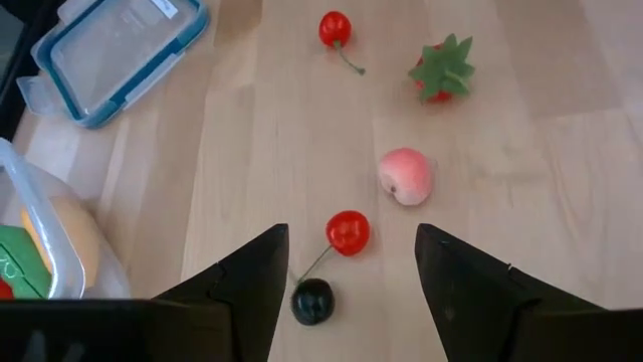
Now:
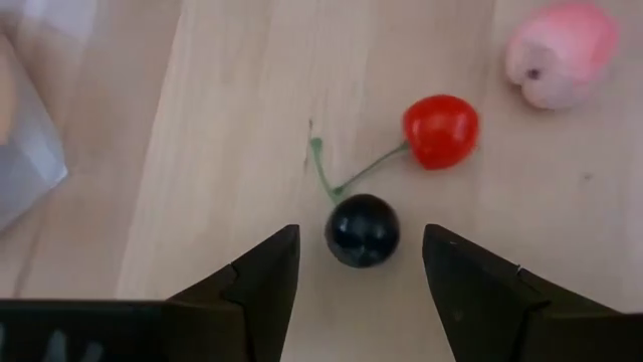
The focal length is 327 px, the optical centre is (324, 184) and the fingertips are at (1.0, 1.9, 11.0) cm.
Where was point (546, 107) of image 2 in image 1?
[407, 204]
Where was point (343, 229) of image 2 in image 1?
[299, 303]
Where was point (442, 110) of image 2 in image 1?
[345, 220]
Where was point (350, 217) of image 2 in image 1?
[302, 295]
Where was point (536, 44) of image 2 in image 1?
[385, 174]
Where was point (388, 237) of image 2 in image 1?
[326, 303]
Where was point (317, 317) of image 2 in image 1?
out of view
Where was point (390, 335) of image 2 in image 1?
out of view
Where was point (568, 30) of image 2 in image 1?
[395, 166]
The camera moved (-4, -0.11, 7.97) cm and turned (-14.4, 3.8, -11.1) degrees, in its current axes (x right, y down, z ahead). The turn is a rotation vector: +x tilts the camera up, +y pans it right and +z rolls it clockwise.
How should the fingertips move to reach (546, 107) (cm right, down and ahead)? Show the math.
Same point in image 1: (407, 204)
Lens distortion: small
Corrected for the turn = (407, 204) rotated by (14.4, -3.8, 11.1) degrees = (388, 135)
Parallax in x = 388 - 546 = -158 px
Pixels from centre = 388 - 324 = 64 px
Depth = (focal length * move right - pixels from centre * move ahead) / parallax = (327 * (-4) - 64 * 7.97) / (-158) = (-1308 - 510.08) / (-158) = -1818.08 / (-158) = 11.5 cm
Right of the camera = (x - centre x) * depth / focal length = (546 - 324) * 11.5 / 327 = 7.8 cm
Down from the camera = (y - centre y) * depth / focal length = (107 - 184) * 11.5 / 327 = -2.7 cm
Offset = (right, down, depth) - fingertips = (7.8, -2.7, 11.5) - (1.0, 1.9, 11.0) = (6.8, -4.6, 0.5) cm
Between the fingers? no
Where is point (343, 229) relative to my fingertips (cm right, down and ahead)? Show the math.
Same point in image 1: (299, 303)
Lens distortion: small
Corrected for the turn = (299, 303) rotated by (14.4, -3.8, 11.1) degrees = (265, 209)
Parallax in x = 265 - 343 = -78 px
Pixels from centre = 265 - 324 = -59 px
Depth = (focal length * move right - pixels from centre * move ahead) / parallax = (327 * (-4) - (-59) * 7.97) / (-78) = (-1308 - (-470.23)) / (-78) = -837.77 / (-78) = 10.7 cm
Right of the camera = (x - centre x) * depth / focal length = (343 - 324) * 10.7 / 327 = 0.6 cm
Down from the camera = (y - centre y) * depth / focal length = (229 - 184) * 10.7 / 327 = 1.5 cm
Offset = (right, down, depth) - fingertips = (0.6, 1.5, 10.7) - (1.0, 1.9, 11.0) = (-0.4, -0.4, -0.3) cm
Between the fingers? yes
